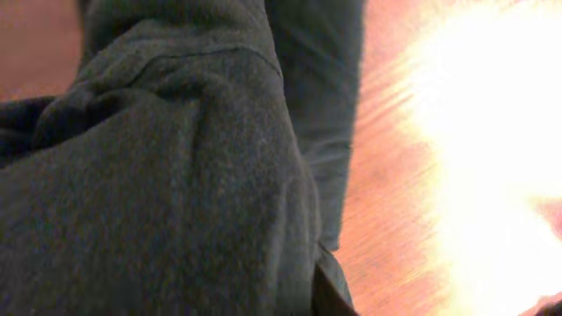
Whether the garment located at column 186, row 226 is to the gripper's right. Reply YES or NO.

NO

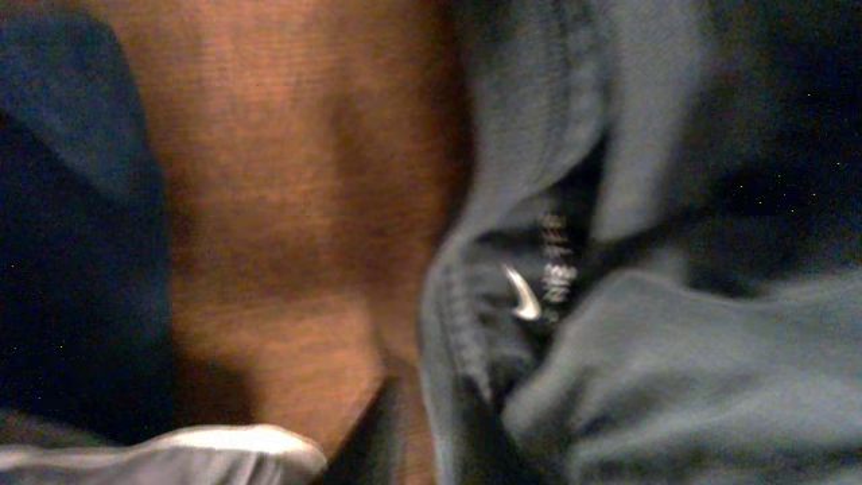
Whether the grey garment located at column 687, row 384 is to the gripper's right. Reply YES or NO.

YES

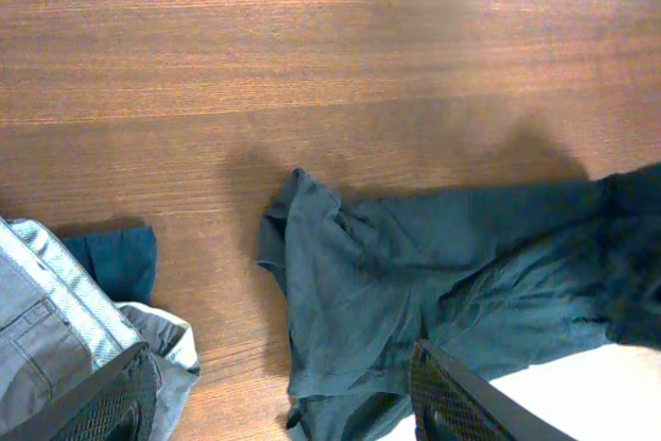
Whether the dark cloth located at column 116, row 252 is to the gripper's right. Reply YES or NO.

NO

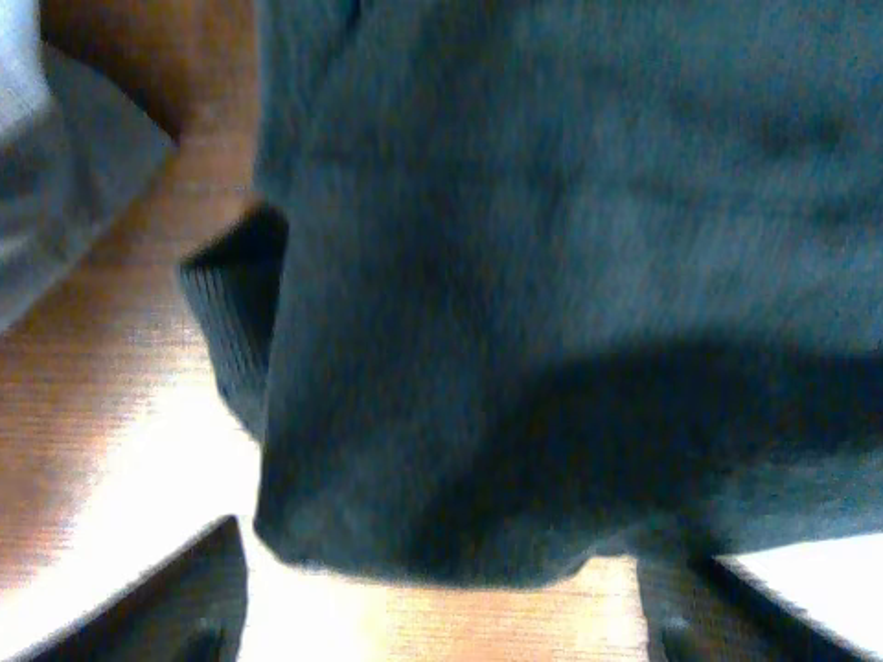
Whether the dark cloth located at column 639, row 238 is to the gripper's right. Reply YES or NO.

YES

